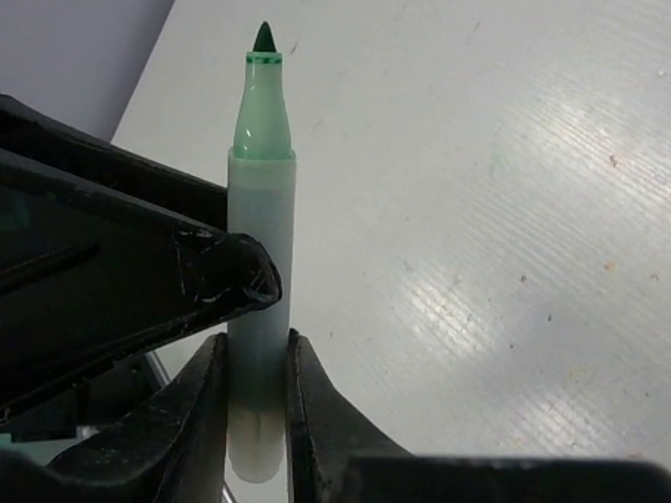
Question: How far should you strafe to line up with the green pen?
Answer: Right 0.2 centimetres

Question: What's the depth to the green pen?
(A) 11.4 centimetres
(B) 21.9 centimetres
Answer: A

